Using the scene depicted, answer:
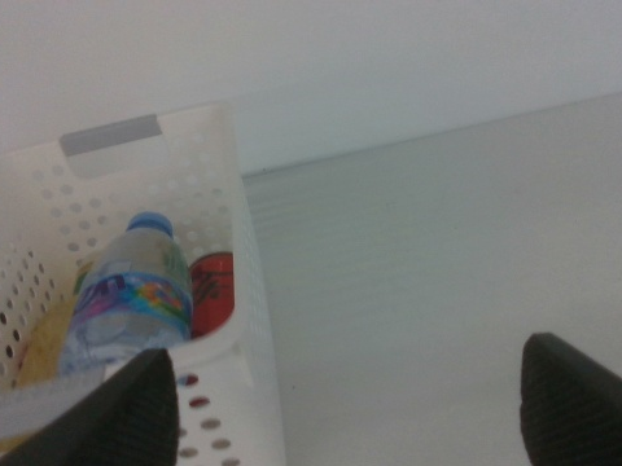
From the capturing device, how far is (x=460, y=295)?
17.62 inches

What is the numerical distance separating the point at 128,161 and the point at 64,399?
26.0 centimetres

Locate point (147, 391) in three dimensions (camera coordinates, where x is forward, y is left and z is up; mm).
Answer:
(102, 28, -27)

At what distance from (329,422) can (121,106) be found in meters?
0.38

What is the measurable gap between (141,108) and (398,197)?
26.9cm

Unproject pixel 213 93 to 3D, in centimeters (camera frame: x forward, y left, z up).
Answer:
(59.2, 9.7, 13.9)

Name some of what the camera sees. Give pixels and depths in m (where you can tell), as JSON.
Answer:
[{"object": "dustbin", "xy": [224, 168]}, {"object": "yellowish bottle", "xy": [43, 350], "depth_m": 0.422}, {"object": "red can", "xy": [214, 288], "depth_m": 0.416}]

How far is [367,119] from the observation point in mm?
630

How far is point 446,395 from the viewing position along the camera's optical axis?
373 millimetres

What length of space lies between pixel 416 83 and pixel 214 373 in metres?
0.45

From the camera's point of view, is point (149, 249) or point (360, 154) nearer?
point (149, 249)

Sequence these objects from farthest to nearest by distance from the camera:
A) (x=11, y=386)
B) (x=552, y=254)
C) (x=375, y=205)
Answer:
(x=375, y=205) > (x=552, y=254) > (x=11, y=386)

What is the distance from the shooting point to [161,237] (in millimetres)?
399

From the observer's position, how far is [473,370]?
384mm

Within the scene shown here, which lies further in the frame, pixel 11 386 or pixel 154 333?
pixel 11 386

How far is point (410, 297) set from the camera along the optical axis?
46.0 cm

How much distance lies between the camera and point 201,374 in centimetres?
23.8

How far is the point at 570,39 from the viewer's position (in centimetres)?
59.5
